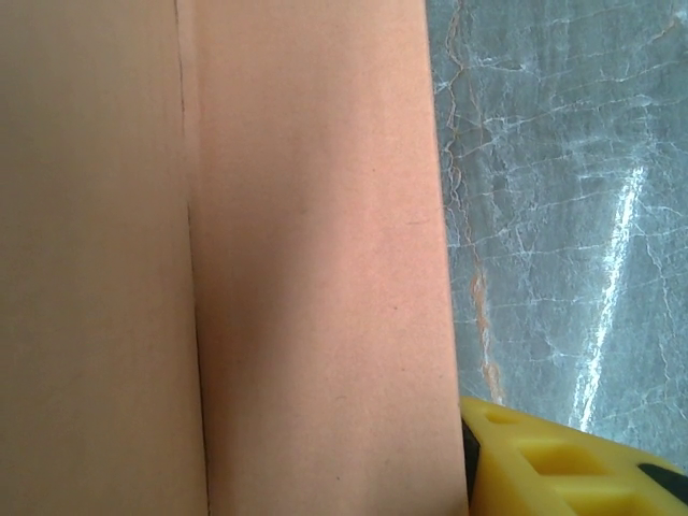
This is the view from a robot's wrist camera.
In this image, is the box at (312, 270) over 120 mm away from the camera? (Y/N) N
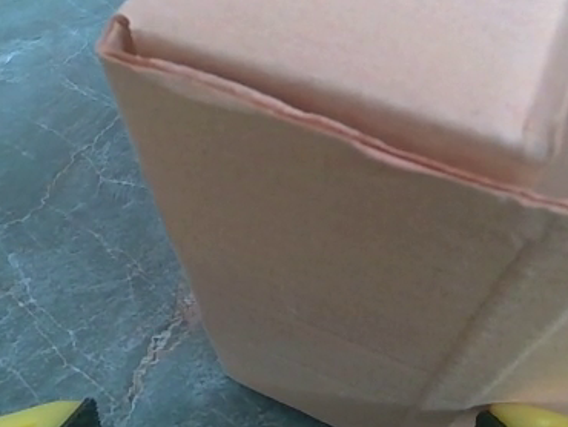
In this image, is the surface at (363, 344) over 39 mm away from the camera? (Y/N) Y
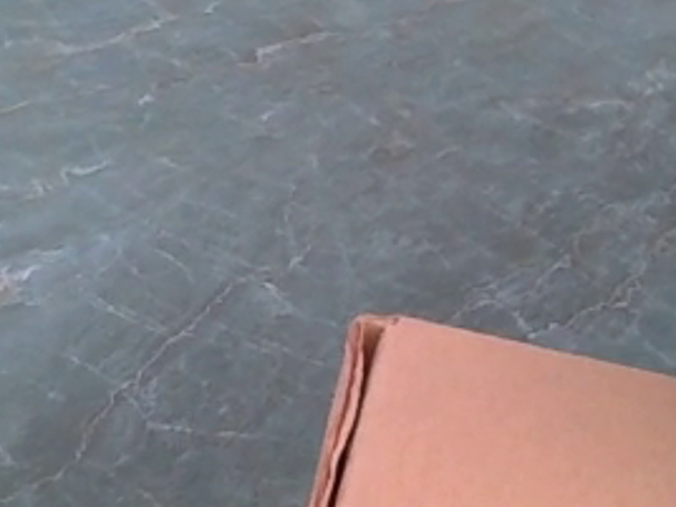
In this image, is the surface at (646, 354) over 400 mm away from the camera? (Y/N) N
